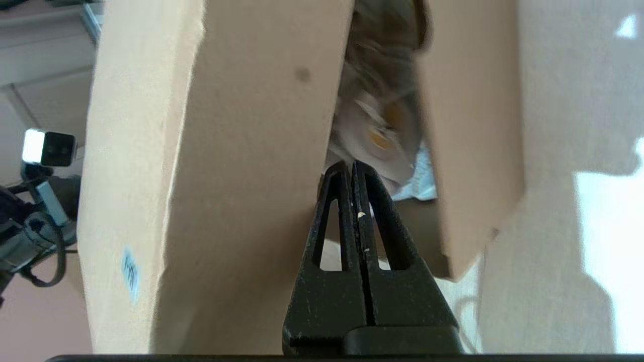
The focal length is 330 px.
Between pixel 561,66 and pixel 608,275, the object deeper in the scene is pixel 608,275.
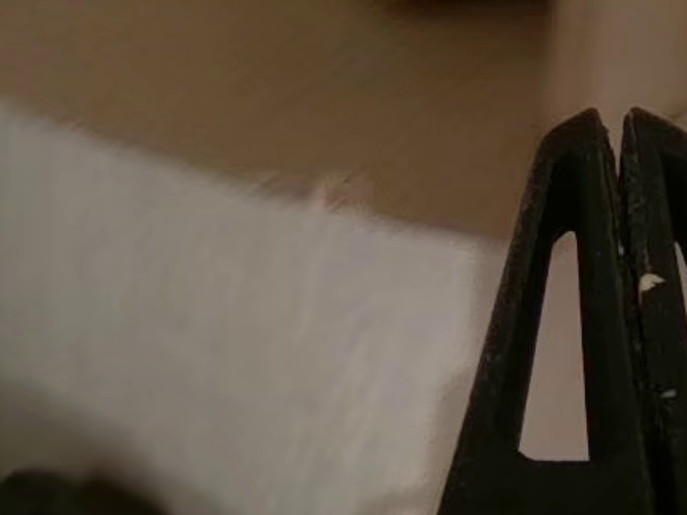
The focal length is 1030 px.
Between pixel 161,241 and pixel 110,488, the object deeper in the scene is pixel 110,488.
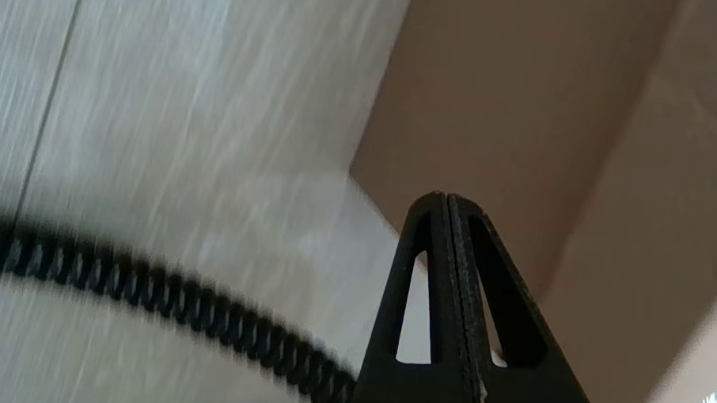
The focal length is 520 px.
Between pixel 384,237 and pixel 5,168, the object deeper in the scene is pixel 384,237.
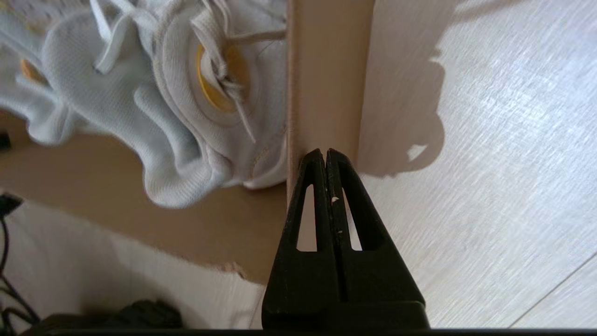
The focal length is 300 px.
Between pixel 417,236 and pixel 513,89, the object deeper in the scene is pixel 417,236.
